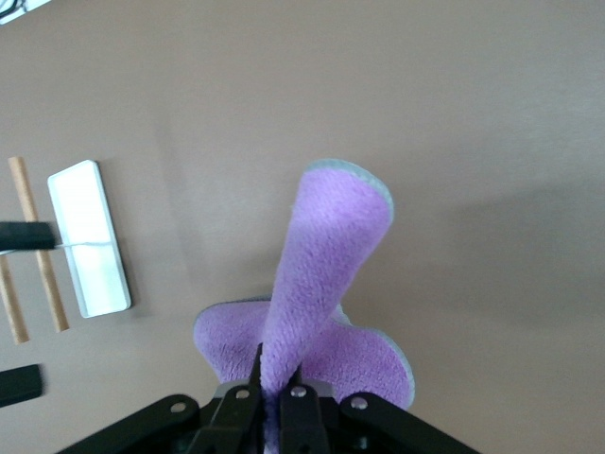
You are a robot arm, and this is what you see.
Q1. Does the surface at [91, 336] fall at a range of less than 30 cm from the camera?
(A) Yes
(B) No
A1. B

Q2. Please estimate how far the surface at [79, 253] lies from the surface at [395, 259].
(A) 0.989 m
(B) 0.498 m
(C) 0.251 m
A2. B

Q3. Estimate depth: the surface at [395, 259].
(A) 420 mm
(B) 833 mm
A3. A

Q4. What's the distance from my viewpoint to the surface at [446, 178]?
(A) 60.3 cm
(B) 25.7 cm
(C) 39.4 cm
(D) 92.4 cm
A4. C

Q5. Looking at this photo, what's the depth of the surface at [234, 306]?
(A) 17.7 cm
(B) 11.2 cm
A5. A

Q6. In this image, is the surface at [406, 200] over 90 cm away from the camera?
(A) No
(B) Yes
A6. A

